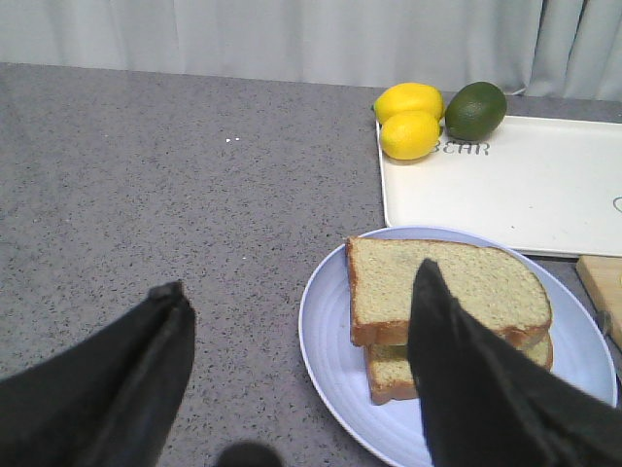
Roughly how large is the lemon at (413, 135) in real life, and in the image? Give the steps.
Actual size ≈ 6.7 cm
Edges: (380, 135), (438, 135)
Size in pixels = 438 - 380 = 58 px
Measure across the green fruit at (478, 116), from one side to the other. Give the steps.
Actual size ≈ 6.2 cm
Edges: (456, 94), (492, 130)
Size in pixels = sqrt((492 - 456)^2 + (130 - 94)^2) = 51 px
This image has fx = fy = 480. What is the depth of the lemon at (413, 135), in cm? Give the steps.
Distance = focal length * actual size / size in pixels = 480 * 6.7 / 58 = 55.4 cm
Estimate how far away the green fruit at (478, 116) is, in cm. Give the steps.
Distance = focal length * actual size / size in pixels = 480 * 6.2 / 51 = 58.4 cm
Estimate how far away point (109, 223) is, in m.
0.468
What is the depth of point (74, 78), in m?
0.703
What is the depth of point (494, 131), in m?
0.636
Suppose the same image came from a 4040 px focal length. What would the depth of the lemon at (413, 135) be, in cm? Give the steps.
Distance = focal length * actual size / size in pixels = 4040 * 6.7 / 58 = 466.7 cm
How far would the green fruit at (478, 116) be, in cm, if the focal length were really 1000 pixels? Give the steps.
Distance = focal length * actual size / size in pixels = 1000 * 6.2 / 51 = 121.6 cm
